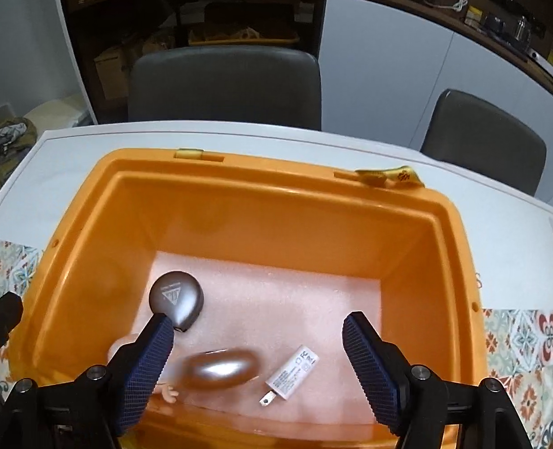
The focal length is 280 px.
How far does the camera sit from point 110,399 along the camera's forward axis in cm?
5.7

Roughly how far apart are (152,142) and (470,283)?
0.478 m

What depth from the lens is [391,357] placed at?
79mm

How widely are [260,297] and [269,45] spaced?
2.751 feet

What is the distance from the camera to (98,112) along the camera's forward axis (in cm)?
90.6

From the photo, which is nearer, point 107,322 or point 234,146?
point 107,322

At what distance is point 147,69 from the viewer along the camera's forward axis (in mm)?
431

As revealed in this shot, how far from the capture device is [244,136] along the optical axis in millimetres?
447

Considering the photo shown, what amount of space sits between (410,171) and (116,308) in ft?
0.869

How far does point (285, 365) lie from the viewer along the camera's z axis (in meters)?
0.203

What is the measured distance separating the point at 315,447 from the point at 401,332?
0.148m

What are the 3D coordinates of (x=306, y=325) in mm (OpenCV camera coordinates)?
(31, 99, 261)

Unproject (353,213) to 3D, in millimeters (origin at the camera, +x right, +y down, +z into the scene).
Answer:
(59, -9, 207)

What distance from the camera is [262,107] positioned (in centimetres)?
48.9

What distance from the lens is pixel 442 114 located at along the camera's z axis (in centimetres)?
41.9

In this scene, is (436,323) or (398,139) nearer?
(436,323)

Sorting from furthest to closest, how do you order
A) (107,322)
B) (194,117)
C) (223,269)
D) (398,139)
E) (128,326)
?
(398,139) → (194,117) → (223,269) → (128,326) → (107,322)

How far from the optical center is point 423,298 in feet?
0.630

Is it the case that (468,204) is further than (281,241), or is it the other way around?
(468,204)

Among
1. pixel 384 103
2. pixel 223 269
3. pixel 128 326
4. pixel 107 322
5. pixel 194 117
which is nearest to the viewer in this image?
pixel 107 322

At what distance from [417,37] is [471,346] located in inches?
32.16

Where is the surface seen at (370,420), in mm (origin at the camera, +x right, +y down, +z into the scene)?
(94, 185, 205)

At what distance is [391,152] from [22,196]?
683mm
